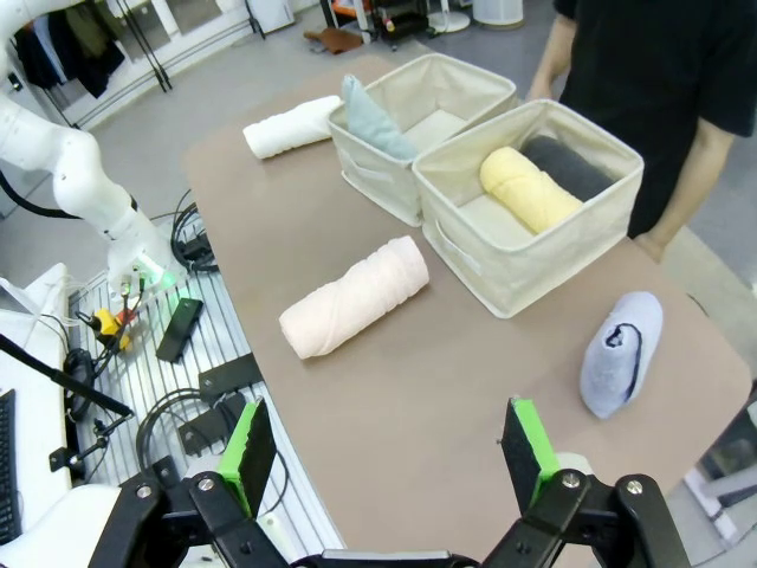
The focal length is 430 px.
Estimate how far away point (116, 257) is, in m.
0.873
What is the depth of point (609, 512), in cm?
8.2
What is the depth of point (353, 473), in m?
0.513
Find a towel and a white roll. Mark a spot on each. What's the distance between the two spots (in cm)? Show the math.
Towel: at (621, 349), depth ≈ 34.2 cm
White roll: at (335, 312), depth ≈ 56.5 cm
Difference across the image ≈ 27.6 cm
Depth difference = 56.5 - 34.2 = 22.3 cm
Total distance = √(difference across the image² + depth difference²) = √(27.6² + 22.3²) = 35.5 cm
